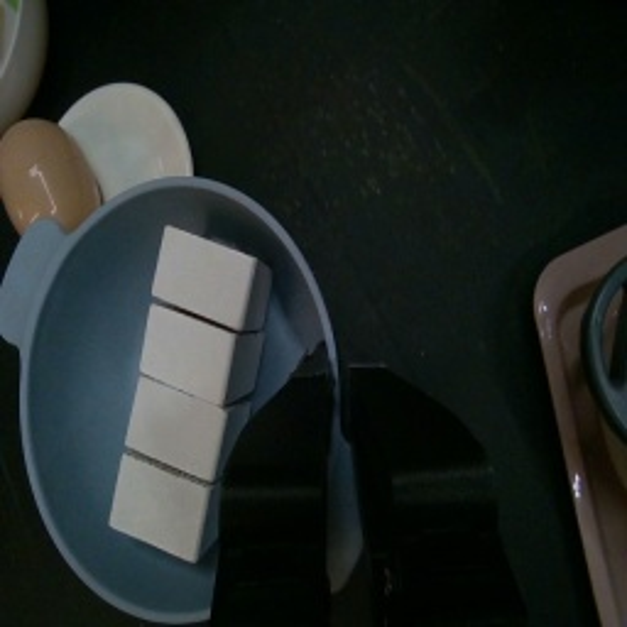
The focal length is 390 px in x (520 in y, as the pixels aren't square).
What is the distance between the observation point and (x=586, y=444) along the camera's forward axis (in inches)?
7.10

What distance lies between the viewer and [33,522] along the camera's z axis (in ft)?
0.781

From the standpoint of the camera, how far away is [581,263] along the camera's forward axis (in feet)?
0.598

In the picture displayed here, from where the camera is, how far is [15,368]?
0.254 metres

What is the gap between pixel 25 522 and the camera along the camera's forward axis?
0.239 metres

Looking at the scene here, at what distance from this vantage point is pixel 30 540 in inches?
9.30

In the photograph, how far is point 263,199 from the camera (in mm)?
221

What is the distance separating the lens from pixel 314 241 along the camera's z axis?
213 millimetres

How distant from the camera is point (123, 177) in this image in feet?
0.783

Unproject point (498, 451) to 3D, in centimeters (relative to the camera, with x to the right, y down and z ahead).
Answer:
(9.0, 5.0, 18.6)

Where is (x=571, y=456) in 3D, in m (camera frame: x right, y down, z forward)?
(0.120, 0.049, 0.177)

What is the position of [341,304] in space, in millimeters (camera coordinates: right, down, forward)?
(15, -4, 206)
